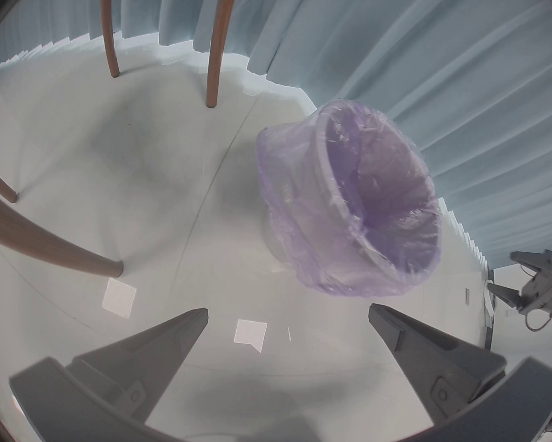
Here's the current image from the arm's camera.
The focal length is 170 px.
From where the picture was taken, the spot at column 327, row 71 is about 410 millimetres away.
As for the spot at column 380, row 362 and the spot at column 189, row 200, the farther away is the spot at column 380, row 362.
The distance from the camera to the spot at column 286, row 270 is 351 millimetres.
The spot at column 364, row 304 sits 398 millimetres from the camera.
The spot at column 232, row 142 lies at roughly 384 millimetres from the camera.
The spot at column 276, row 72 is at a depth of 430 millimetres.
